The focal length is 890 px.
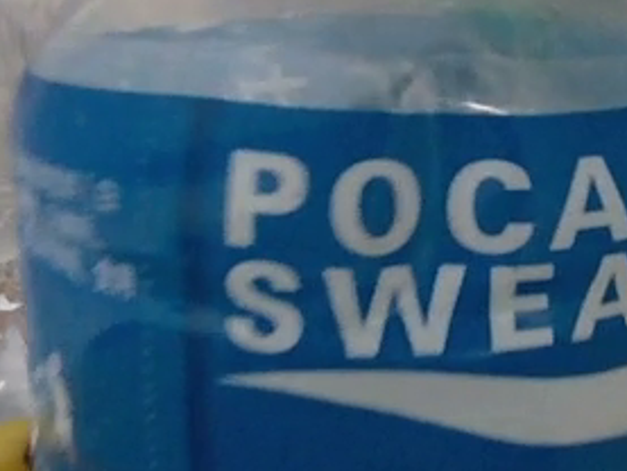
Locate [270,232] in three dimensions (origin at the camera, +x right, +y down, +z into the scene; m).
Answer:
(-0.002, 0.000, 0.054)

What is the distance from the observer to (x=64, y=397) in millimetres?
67

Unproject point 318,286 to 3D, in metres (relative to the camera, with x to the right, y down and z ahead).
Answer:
(0.000, 0.003, 0.055)

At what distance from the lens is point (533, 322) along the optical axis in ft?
0.186

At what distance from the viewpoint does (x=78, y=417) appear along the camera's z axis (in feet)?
0.217

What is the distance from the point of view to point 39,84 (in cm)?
6.4

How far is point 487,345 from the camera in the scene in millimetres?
56

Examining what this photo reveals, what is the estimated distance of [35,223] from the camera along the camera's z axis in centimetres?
6.5

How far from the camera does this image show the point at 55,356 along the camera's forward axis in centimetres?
6.7

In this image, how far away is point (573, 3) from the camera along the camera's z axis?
0.194ft

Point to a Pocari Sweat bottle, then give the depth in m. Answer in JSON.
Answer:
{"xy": [381, 300], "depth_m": 0.055}

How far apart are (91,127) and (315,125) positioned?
0.016m

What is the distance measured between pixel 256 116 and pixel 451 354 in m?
0.019

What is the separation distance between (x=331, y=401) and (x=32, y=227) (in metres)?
0.025
